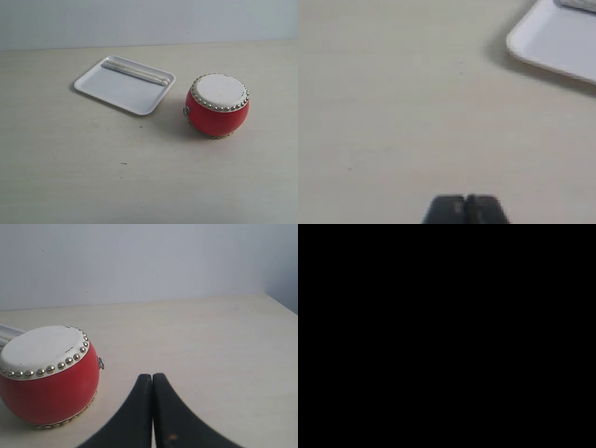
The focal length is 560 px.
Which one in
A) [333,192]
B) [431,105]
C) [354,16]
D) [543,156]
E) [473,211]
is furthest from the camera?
[354,16]

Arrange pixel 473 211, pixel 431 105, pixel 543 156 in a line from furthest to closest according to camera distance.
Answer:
pixel 431 105
pixel 543 156
pixel 473 211

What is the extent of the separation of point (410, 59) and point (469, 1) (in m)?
0.127

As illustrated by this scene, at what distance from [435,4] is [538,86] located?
16.2 centimetres

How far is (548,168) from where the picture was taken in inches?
15.09

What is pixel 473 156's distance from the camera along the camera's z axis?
15.31 inches

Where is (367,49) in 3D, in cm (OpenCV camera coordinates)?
(-7.0, -5.4, 49.0)

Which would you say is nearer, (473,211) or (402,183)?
(473,211)

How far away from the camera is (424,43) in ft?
1.646

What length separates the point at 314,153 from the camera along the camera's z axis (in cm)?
38.5

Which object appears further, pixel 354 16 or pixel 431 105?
pixel 354 16

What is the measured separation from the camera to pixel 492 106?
1.426 ft

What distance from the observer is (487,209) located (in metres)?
0.109

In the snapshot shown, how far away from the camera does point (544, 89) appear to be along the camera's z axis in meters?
0.456

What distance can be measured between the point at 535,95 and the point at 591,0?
0.178 meters

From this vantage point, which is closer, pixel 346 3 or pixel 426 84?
pixel 426 84

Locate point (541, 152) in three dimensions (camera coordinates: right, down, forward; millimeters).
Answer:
(67, 29, 396)

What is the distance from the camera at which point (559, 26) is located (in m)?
0.540

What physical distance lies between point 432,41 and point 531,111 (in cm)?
12.5

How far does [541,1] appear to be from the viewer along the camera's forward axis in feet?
1.849

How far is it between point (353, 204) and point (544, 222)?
0.118 m

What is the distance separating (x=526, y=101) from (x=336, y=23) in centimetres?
19.9

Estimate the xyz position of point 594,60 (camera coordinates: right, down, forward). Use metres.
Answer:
(0.131, -0.045, 0.494)
